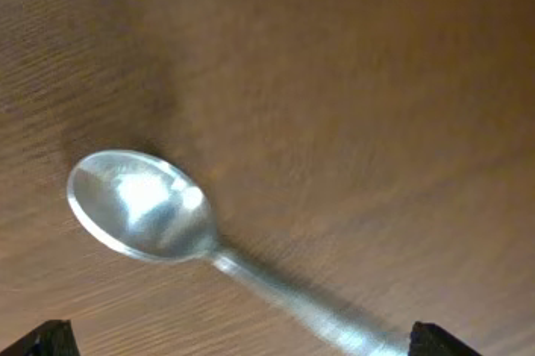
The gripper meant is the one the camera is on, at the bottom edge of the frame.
what sideways move puts the gripper in line with the spoon at <138, 203>? [inches] Return JSON. Use signs: + is right.
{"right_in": -1.7}
